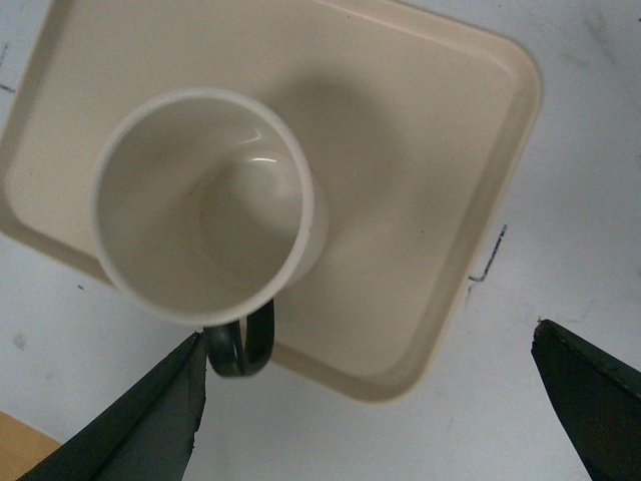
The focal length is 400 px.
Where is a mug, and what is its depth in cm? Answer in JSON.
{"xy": [210, 205], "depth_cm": 24.3}
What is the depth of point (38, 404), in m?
0.265
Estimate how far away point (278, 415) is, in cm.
24.1
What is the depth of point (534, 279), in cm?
22.1
